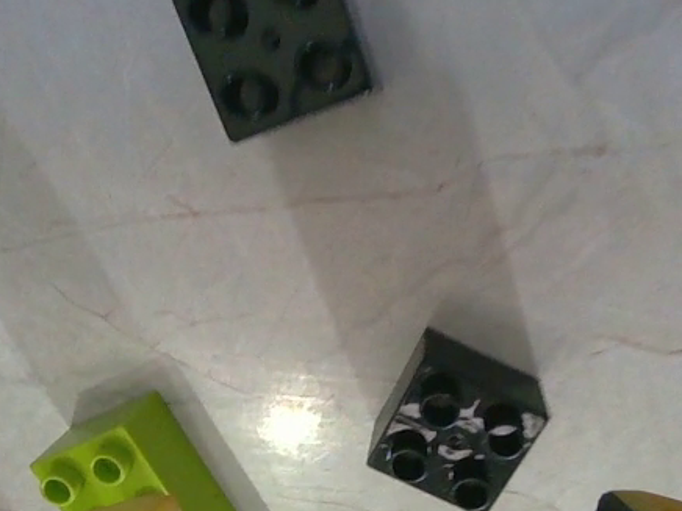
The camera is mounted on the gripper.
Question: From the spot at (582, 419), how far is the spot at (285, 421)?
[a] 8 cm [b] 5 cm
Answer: [a]

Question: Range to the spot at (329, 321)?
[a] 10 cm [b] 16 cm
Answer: [b]

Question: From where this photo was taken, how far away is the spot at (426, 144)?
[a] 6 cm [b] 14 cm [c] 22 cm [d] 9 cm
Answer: [b]

